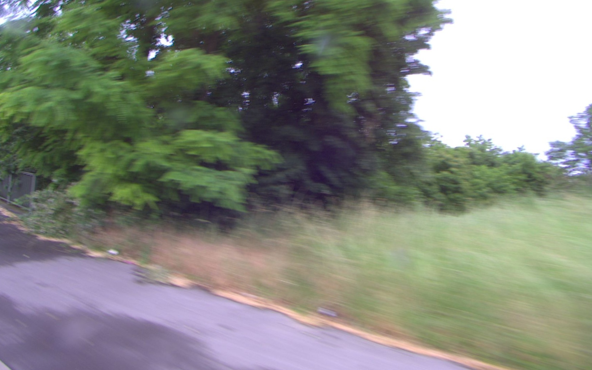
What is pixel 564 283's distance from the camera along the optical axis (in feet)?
14.4

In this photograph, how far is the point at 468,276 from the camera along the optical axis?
4.44 metres

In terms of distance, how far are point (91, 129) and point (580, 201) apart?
12266 millimetres

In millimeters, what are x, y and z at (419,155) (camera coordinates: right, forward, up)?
(2959, 8770, 663)

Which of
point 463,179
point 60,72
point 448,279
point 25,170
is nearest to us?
point 448,279

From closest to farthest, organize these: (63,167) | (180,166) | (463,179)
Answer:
(180,166) < (63,167) < (463,179)

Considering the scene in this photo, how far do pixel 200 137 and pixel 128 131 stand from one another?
1.26m

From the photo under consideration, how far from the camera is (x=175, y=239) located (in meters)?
5.65

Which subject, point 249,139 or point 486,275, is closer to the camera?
point 486,275

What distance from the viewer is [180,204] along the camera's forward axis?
21.2ft

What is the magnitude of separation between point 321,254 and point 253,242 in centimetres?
152

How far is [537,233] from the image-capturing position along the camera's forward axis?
707 cm

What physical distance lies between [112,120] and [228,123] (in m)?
2.11

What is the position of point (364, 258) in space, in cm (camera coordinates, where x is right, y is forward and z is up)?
(101, 530, -106)

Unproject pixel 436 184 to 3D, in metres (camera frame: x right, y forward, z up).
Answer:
(5.74, 14.90, 0.01)

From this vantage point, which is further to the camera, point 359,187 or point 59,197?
point 359,187

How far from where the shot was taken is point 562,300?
4.35 m

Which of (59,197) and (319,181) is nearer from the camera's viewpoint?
(59,197)

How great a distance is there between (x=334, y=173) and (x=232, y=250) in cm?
576

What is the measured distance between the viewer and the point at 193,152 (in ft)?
19.0

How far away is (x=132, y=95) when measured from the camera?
6.30m

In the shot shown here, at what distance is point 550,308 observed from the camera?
417cm

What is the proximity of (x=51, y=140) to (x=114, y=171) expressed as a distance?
13.0 feet
